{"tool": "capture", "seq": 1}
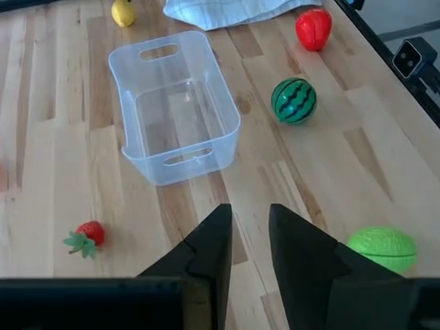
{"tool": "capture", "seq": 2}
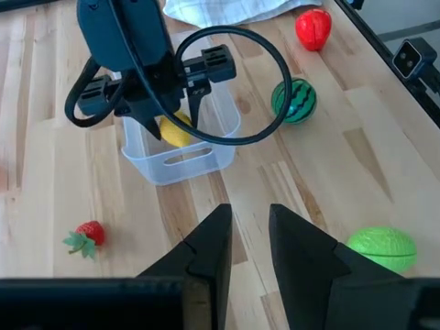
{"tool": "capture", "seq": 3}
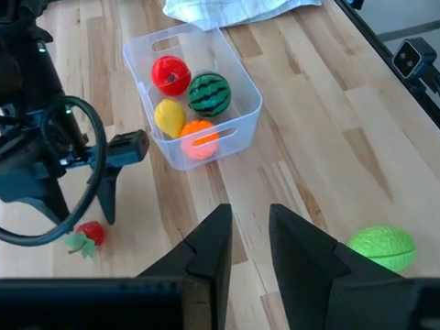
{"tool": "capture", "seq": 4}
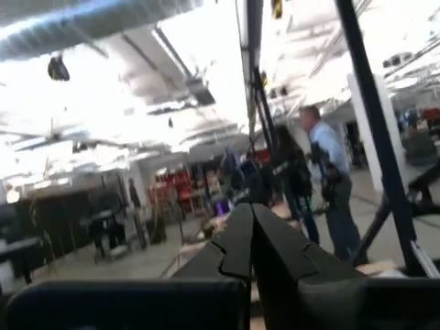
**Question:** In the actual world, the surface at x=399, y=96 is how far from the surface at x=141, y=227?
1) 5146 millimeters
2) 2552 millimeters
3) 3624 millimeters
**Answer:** 1

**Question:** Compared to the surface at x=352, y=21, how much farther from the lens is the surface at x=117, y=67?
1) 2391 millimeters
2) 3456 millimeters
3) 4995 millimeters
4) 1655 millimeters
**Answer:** 2

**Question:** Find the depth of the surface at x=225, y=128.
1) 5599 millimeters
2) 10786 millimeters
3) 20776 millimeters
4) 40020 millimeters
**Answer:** 1

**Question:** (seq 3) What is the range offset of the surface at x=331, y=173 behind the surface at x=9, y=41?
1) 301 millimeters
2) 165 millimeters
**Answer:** 2

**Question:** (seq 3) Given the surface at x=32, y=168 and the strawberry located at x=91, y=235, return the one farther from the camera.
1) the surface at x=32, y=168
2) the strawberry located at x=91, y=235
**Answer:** 2

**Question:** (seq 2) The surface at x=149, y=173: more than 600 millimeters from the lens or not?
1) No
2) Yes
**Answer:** 1

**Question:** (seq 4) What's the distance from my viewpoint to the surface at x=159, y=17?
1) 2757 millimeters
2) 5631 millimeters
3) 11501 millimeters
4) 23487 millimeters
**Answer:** 1

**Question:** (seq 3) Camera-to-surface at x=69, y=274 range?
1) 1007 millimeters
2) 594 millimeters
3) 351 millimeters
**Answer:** 3

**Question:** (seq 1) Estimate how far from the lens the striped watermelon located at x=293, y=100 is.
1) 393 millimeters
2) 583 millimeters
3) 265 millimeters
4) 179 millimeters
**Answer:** 1

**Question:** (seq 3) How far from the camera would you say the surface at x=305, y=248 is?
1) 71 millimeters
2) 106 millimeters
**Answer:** 1

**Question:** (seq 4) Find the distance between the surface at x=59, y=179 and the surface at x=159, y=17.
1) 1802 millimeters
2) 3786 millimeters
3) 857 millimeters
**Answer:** 2

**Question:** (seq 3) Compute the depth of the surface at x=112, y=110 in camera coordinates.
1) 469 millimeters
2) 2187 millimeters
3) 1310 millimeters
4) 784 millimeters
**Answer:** 1

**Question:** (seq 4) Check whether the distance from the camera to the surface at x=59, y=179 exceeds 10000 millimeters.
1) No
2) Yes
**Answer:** 1

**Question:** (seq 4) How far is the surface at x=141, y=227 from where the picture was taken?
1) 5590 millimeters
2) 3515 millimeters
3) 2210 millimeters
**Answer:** 1

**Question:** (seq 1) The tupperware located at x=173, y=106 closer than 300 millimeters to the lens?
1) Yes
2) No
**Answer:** 2

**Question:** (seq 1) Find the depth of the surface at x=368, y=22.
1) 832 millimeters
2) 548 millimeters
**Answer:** 2

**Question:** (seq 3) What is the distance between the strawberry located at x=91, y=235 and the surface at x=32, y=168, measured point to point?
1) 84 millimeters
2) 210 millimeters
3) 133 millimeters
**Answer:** 3

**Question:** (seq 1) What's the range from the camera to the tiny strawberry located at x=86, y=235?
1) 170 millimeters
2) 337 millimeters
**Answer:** 2

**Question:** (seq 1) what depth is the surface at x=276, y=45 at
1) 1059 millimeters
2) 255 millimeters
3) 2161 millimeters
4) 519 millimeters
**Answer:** 4

